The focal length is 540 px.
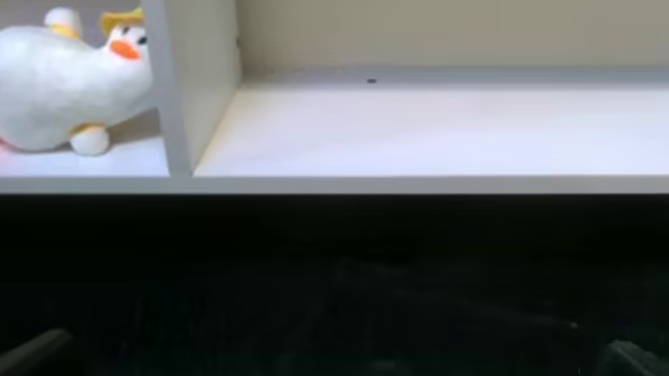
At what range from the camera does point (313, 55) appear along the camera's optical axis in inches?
18.45

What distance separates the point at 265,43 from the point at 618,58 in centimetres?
31.2

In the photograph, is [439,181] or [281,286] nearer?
[439,181]

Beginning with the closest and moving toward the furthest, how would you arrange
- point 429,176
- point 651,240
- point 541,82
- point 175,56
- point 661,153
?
point 175,56 < point 429,176 < point 661,153 < point 651,240 < point 541,82

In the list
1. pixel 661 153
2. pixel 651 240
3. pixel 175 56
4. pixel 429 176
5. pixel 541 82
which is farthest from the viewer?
pixel 541 82

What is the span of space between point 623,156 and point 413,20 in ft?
0.684

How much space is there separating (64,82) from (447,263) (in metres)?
0.271

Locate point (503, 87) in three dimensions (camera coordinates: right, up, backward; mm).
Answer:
(138, 82, -436)

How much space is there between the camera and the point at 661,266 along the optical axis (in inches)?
14.43

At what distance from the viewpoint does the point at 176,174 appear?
0.313 m

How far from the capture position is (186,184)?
316 millimetres

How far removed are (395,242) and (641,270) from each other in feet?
0.553

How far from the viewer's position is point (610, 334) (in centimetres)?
31.7

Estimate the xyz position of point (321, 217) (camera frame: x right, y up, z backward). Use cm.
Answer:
(-1.0, -2.3, -42.4)

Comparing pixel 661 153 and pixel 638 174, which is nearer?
pixel 638 174

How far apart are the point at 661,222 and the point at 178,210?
374mm

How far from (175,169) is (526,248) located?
0.816ft

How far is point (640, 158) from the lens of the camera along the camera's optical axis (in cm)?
32.4

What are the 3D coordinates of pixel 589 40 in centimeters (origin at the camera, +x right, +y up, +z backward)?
(22.2, 12.9, -46.2)

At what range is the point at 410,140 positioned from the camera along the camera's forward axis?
13.88 inches

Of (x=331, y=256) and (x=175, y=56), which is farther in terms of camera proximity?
(x=331, y=256)

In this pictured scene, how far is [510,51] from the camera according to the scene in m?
0.468

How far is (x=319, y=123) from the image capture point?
0.378 m
